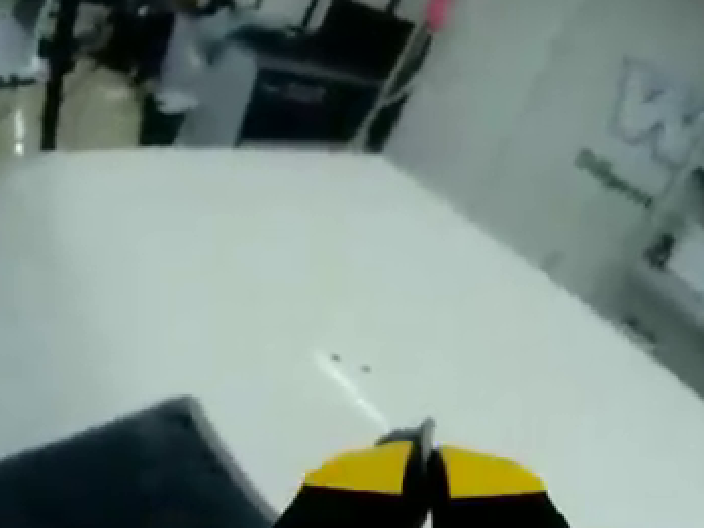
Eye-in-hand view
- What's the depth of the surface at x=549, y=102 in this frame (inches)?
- Maybe 89.1 in.
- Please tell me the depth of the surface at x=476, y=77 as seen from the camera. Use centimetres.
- Close to 241.5 cm.
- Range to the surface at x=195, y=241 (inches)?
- Roughly 19.4 in.
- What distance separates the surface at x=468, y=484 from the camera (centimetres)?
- I'd estimate 8.5 cm.
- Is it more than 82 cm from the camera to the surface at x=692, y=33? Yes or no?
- yes
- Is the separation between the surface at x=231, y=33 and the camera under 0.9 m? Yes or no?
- no
